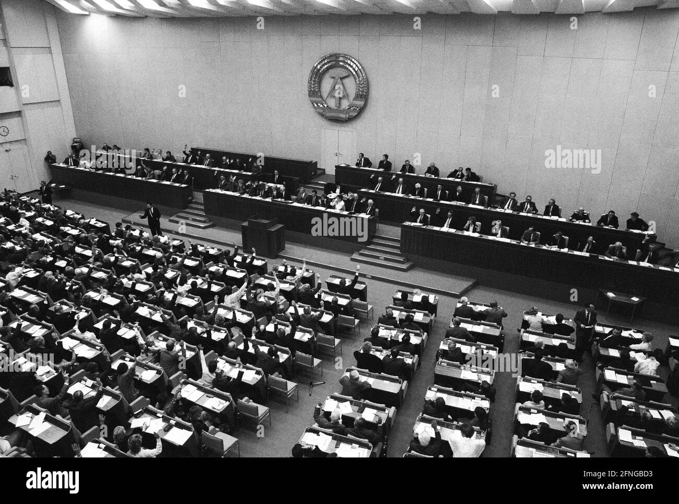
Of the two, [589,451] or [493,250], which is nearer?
[589,451]

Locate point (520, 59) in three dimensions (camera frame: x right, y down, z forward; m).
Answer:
(6.07, -6.44, 16.14)

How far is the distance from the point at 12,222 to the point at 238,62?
36.2 ft

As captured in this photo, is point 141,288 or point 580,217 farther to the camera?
point 580,217

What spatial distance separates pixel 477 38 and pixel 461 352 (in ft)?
39.6

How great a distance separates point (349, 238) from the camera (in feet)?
53.0

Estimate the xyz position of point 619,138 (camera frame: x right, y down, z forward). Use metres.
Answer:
(8.91, -3.60, 15.31)

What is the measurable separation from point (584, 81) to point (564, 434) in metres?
12.2

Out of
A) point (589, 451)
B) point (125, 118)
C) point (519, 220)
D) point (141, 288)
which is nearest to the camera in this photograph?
point (589, 451)

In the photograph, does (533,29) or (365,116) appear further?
(365,116)

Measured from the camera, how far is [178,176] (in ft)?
69.1

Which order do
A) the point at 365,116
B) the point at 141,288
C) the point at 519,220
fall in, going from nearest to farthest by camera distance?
1. the point at 141,288
2. the point at 519,220
3. the point at 365,116

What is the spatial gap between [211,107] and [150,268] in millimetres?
11891

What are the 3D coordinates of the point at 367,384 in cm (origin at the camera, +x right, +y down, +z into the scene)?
(50, 232, 845)

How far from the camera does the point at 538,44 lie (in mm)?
15734

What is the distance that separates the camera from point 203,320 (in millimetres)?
10273

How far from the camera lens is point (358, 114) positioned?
19516 millimetres

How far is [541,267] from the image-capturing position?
43.8 feet

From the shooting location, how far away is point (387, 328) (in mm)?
10227

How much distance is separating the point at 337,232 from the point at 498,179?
6448 mm

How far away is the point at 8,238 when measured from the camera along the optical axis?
15242 mm

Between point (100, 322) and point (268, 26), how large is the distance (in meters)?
14.9

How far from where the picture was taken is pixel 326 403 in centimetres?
799
